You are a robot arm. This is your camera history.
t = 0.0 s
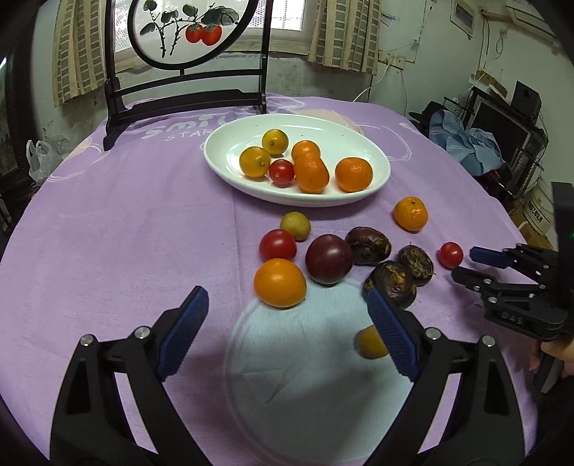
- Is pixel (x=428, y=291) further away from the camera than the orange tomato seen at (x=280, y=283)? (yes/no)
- yes
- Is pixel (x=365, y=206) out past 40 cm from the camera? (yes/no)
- no
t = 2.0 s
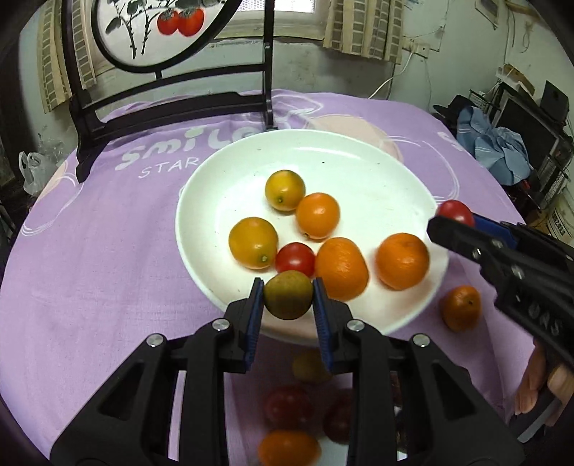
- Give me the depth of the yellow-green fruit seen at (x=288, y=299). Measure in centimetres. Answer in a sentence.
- The camera is separated from the yellow-green fruit seen at (x=288, y=299) by 10.7 cm.
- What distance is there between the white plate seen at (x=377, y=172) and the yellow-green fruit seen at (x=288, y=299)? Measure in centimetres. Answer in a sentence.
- A straight line from the white plate seen at (x=377, y=172) to the yellow-green fruit seen at (x=288, y=299) would be 21.3 cm long.
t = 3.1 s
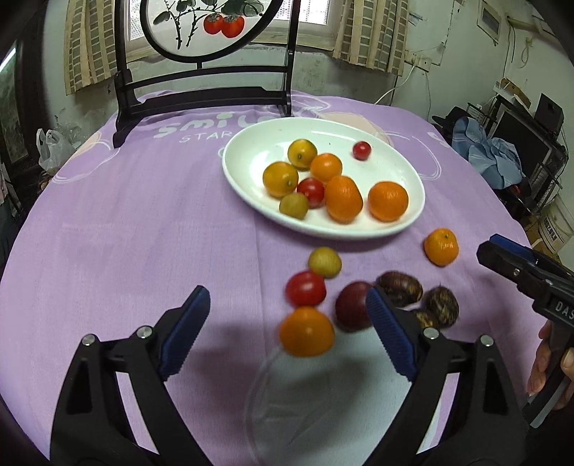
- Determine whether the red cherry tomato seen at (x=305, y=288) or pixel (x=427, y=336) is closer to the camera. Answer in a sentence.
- Between the red cherry tomato seen at (x=305, y=288) and pixel (x=427, y=336), the lens is nearest to pixel (x=427, y=336).
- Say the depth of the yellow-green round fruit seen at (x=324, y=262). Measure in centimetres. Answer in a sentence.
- In this image, the depth of the yellow-green round fruit seen at (x=324, y=262) is roughly 17.1 cm.
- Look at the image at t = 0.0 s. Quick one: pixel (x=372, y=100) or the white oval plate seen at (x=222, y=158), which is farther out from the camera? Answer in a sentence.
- Depth comparison of the white oval plate seen at (x=222, y=158) and pixel (x=372, y=100): the farther is pixel (x=372, y=100).
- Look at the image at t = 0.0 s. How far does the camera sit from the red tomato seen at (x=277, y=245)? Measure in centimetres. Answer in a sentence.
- The distance between the lens and the red tomato seen at (x=277, y=245) is 17.2 cm.
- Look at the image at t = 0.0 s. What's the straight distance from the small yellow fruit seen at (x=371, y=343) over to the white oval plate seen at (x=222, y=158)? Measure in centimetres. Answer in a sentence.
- The Euclidean distance from the small yellow fruit seen at (x=371, y=343) to the white oval plate seen at (x=222, y=158) measures 26.8 cm.
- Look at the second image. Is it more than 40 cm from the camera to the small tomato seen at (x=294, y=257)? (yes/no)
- no
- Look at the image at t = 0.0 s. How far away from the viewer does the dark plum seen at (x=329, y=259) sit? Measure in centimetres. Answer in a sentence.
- Seen from the camera, the dark plum seen at (x=329, y=259) lies at a depth of 15.9 cm.
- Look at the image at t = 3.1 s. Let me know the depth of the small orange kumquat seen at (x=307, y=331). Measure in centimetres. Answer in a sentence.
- The small orange kumquat seen at (x=307, y=331) lies at roughly 12.6 cm from the camera.
